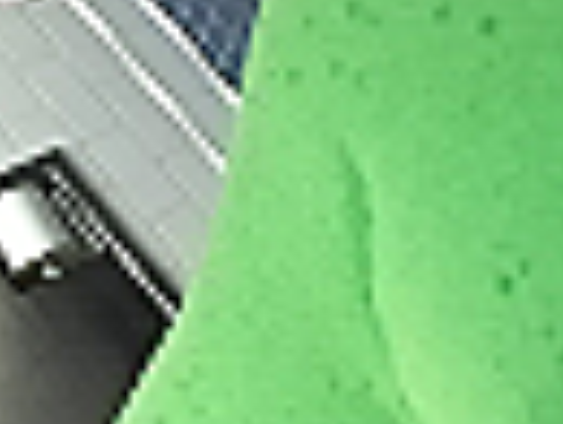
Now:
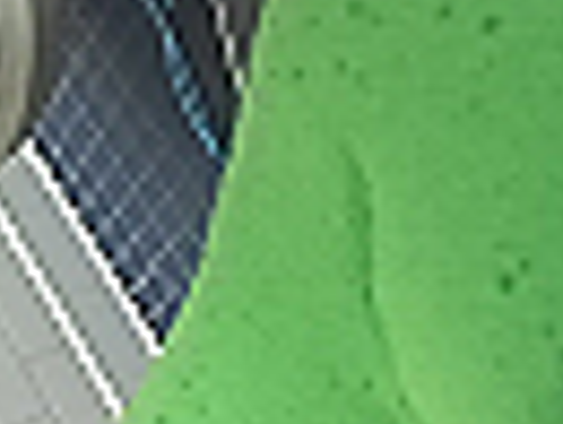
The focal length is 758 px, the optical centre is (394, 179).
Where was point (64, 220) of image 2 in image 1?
[168, 36]
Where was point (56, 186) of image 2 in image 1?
[150, 3]
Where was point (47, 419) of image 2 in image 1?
[188, 204]
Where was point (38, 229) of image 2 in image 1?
[146, 46]
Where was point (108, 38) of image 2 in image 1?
out of view
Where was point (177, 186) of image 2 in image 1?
out of view
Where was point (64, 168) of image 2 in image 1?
out of view
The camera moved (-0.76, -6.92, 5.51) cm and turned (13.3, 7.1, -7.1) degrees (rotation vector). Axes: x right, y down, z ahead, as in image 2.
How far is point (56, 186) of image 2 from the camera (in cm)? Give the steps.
In image 1: (150, 3)
Lens distortion: small
With the camera's turn undone = (150, 3) rotated by (-13.3, -7.1, 7.1) degrees = (65, 143)
Shift in y = 143 - 186 = -43 px
Pixels from centre = 143 - 179 = -36 px
Depth = (focal length * move down - pixels from centre * move ahead) / shift = (758 * (-6.92) - (-36) * 5.51) / (-43) = (-5245.36 - (-198.36)) / (-43) = -5047 / (-43) = 117.4 cm
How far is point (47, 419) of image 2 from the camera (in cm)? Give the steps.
In image 1: (188, 204)
Lens distortion: small
With the camera's turn undone = (188, 204) rotated by (-13.3, -7.1, 7.1) degrees = (61, 355)
Shift in y = 355 - 419 = -64 px
Pixels from centre = 355 - 179 = 176 px
Depth = (focal length * move down - pixels from centre * move ahead) / shift = (758 * (-6.92) - 176 * 5.51) / (-64) = (-5245.36 - 969.76) / (-64) = -6215.12 / (-64) = 97.1 cm
